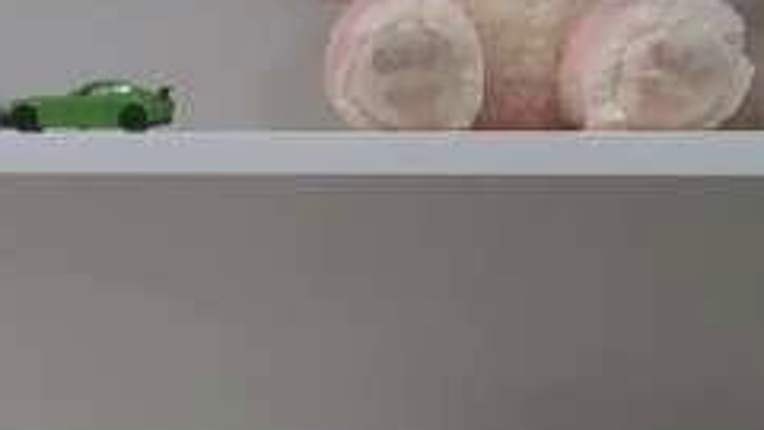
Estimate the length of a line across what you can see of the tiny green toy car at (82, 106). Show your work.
Physical span ≈ 8.0 cm
Edge pixels: (1, 106), (176, 106)
Apparent span = 176 - 1 = 175 px
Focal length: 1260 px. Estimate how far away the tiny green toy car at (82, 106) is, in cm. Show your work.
Depth = focal length * physical span / apparent span = 1260 * 8.0 / 175 = 57.6 cm
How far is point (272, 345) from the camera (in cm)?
78.4
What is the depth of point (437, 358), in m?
0.770
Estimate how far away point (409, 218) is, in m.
0.769
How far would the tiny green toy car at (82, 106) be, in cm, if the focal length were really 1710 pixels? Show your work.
Depth = focal length * physical span / apparent span = 1710 * 8.0 / 175 = 78.2 cm
